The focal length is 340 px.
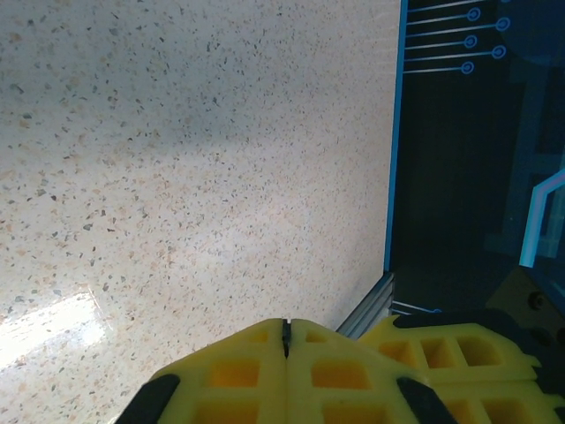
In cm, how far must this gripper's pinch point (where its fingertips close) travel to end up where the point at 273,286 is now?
22.7

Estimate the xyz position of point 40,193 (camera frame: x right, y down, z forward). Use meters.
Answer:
(-0.105, -0.008, 0.147)

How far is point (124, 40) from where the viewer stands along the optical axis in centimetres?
16.9

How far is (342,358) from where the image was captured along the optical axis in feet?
0.228

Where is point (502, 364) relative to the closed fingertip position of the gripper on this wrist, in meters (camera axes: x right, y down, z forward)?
(0.061, 0.009, 0.003)

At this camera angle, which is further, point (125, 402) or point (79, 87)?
point (125, 402)

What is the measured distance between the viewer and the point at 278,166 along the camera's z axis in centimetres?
29.6

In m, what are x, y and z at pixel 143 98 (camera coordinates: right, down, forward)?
(-0.074, -0.060, 0.181)

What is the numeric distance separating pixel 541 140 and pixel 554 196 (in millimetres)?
85

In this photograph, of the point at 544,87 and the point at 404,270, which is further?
the point at 404,270

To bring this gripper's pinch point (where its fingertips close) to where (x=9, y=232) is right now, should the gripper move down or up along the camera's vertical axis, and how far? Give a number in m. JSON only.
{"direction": "up", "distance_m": 0.026}

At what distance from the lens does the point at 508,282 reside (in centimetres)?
13.5

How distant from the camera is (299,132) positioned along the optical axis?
1.035ft

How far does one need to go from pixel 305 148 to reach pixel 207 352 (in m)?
0.277

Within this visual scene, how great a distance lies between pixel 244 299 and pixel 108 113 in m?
0.175

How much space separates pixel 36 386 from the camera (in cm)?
15.7

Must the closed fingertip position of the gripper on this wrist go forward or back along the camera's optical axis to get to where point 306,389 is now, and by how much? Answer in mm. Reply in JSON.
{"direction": "back", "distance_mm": 34}

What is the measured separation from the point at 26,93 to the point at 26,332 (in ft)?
0.338

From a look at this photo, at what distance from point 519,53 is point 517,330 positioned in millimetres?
542

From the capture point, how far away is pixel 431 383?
0.094 metres

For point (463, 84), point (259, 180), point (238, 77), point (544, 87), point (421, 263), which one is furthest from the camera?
point (421, 263)

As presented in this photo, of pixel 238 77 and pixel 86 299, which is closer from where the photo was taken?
pixel 86 299

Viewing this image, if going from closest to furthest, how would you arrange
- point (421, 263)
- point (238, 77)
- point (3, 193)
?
1. point (3, 193)
2. point (238, 77)
3. point (421, 263)

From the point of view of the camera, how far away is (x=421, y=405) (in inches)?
2.14

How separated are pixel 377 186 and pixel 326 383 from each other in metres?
0.479

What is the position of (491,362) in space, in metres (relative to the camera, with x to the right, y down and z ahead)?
(0.062, 0.045, 0.100)

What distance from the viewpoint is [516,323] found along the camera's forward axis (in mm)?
108
